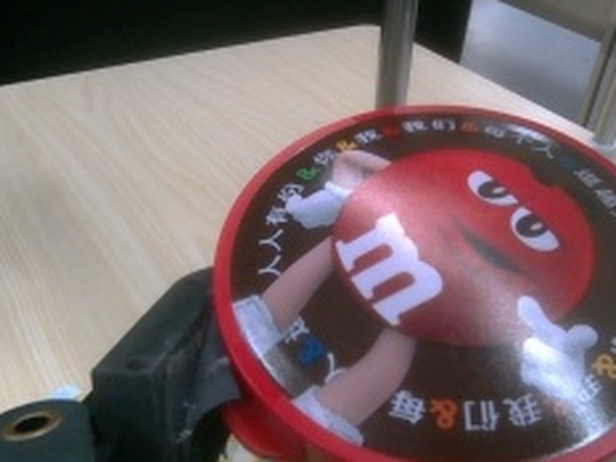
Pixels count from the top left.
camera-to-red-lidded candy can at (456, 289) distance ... 0.074 m
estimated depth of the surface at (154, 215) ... 0.388 m
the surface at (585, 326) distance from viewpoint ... 0.070 m
